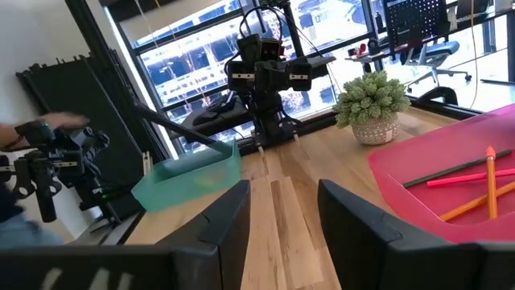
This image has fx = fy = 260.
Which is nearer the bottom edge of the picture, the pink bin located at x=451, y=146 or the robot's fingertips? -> the robot's fingertips
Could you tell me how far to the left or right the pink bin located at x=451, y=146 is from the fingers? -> right by 271 millimetres
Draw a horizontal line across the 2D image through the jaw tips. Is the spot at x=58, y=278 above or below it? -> below
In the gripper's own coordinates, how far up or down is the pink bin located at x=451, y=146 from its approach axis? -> down by 80 millimetres
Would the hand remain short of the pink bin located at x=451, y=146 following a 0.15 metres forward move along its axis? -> yes
